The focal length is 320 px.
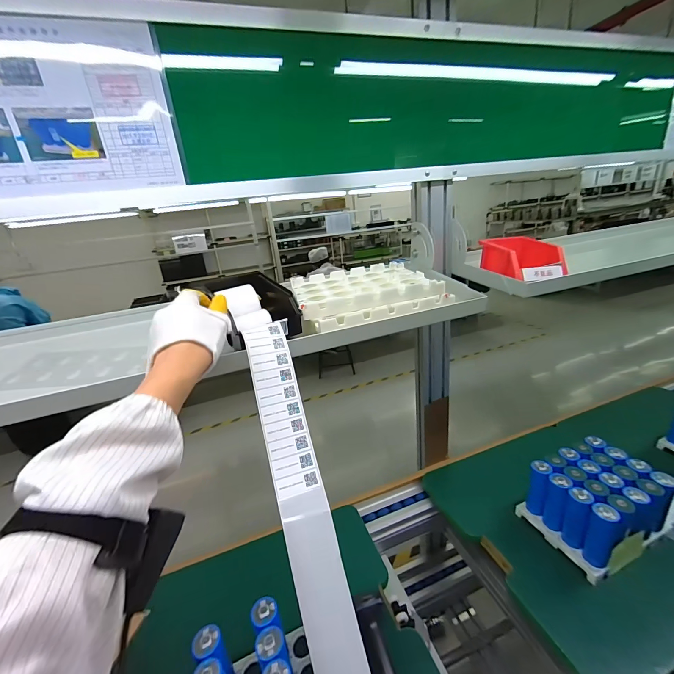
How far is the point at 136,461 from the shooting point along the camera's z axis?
23.8 centimetres

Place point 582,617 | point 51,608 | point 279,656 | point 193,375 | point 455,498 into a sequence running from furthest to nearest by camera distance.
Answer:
1. point 455,498
2. point 582,617
3. point 279,656
4. point 193,375
5. point 51,608

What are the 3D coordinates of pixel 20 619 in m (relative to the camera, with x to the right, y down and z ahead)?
(-0.161, 0.144, 0.164)

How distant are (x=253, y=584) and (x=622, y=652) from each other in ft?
2.210

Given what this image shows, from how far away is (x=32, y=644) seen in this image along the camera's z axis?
0.165 m

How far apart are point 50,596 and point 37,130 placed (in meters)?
0.564

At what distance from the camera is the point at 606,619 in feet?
1.878

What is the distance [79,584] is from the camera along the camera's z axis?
18.6 centimetres

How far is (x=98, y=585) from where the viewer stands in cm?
20.3

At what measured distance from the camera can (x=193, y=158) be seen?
4.045 feet

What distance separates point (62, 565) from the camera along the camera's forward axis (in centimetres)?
18.6

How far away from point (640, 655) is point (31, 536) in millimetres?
852

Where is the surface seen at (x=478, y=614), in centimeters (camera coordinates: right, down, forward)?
(43.5, 85.0, 98.7)

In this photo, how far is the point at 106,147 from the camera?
1.548 ft

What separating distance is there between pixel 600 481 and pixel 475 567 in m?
0.368

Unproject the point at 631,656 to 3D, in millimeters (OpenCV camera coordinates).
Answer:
(478, 519, 522)

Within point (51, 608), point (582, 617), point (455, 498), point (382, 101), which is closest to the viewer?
point (51, 608)

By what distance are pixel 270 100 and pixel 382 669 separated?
63.40 inches

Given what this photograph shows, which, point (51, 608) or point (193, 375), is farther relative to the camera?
point (193, 375)

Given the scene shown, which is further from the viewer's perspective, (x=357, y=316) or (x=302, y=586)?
(x=357, y=316)

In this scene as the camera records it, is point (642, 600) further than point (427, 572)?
No

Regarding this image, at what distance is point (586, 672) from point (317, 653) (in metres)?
0.499

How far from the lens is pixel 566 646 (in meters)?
0.529
